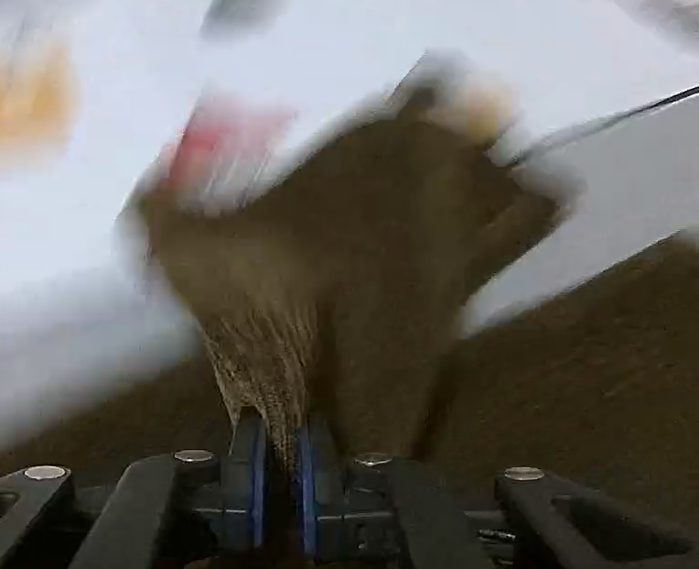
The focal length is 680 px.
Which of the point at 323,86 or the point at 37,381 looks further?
the point at 323,86

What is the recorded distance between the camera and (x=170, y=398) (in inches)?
10.26

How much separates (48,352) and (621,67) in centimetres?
38.4

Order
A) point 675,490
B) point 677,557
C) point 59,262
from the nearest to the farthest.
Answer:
point 677,557 < point 675,490 < point 59,262

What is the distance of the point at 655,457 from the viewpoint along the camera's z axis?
218 millimetres

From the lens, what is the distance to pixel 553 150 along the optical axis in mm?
363

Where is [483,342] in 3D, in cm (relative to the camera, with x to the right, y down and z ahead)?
(5.0, 2.1, 25.2)

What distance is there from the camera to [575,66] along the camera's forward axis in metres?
0.41

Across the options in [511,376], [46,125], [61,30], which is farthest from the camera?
[61,30]

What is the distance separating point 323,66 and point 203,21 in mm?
105

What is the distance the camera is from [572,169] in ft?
1.16

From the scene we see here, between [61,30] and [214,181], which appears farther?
[61,30]

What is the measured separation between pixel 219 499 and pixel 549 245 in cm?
24.6

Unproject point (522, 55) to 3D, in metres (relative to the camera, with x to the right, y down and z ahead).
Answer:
(0.115, -0.148, 0.421)

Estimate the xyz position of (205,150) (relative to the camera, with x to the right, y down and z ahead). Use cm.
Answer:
(-7.8, -7.3, 36.2)

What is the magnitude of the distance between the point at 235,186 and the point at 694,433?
0.24 m

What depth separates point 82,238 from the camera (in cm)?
32.2

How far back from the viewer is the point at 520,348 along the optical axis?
9.76 inches

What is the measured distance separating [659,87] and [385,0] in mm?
202

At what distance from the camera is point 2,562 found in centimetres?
6.3

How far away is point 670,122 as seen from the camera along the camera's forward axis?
15.03 inches

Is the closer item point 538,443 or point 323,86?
point 538,443

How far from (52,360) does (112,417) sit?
45 millimetres
